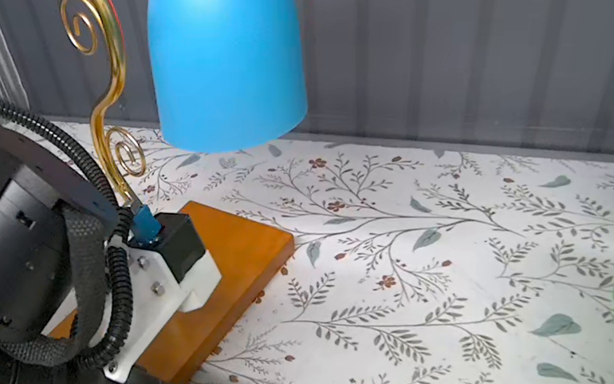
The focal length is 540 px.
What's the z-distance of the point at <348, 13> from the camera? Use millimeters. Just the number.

605

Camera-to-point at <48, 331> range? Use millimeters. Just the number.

208

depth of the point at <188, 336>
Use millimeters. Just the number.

391

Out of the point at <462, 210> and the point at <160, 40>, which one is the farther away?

point at <462, 210>

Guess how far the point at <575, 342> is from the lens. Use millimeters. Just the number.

404

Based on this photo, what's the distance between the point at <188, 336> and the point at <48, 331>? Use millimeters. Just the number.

191

